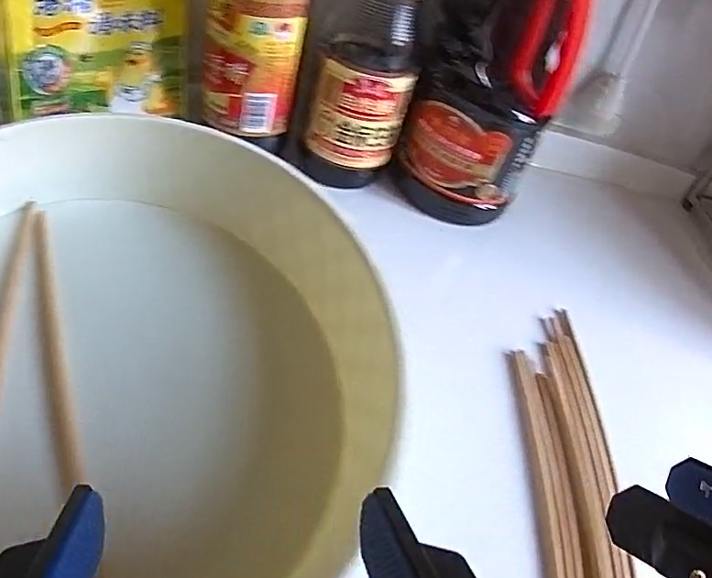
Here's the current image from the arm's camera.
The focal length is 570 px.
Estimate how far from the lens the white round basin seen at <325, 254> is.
Approx. 11.0 inches.

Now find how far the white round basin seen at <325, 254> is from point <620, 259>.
Approx. 12.2 inches.

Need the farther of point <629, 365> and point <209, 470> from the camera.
Point <629, 365>.

